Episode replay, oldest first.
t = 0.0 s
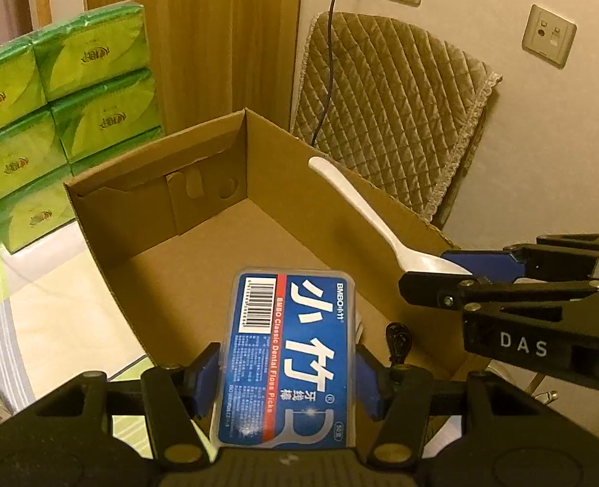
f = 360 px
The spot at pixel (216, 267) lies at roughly 0.381 m from the camera.
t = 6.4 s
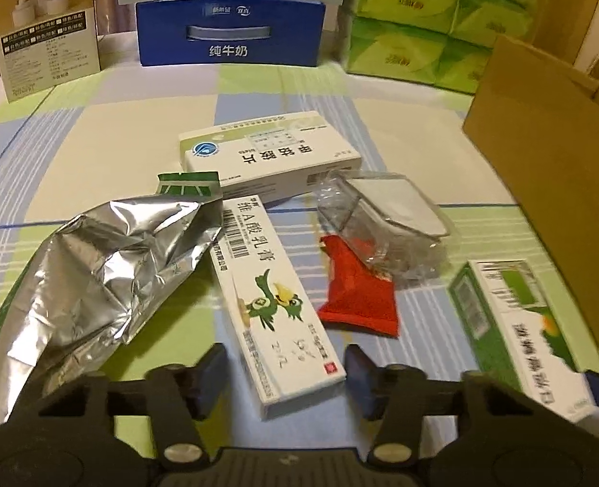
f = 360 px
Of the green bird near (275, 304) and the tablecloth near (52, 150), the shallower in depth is the green bird.
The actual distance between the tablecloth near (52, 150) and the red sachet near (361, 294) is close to 0.286 m.
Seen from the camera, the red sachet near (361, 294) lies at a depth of 0.191 m.
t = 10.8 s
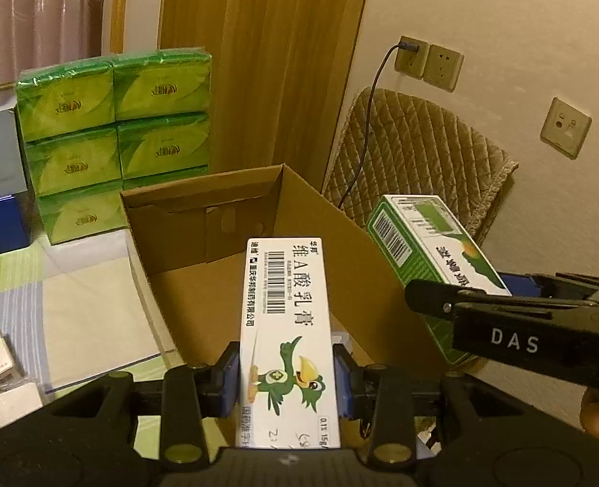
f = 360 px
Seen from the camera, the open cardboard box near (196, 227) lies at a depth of 0.428 m.
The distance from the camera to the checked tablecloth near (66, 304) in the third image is 0.368 m.
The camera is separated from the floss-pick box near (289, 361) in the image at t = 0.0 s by 0.131 m.
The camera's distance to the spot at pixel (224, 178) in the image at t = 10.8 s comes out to 0.410 m.
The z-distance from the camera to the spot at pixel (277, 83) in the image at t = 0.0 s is 0.854 m.
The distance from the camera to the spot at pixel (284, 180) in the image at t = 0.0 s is 0.380 m.
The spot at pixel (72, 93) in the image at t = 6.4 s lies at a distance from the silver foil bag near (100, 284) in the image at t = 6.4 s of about 0.305 m.
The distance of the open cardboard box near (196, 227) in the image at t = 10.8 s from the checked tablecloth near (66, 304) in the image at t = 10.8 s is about 0.191 m.
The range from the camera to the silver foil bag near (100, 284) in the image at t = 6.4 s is 0.160 m.
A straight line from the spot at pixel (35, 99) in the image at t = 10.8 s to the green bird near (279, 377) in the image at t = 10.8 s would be 0.434 m long.
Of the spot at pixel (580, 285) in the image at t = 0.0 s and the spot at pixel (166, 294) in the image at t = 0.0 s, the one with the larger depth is the spot at pixel (166, 294) in the image at t = 0.0 s.
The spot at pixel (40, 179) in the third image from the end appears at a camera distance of 0.347 m.
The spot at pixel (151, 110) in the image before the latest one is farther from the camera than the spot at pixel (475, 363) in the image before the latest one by 0.128 m.
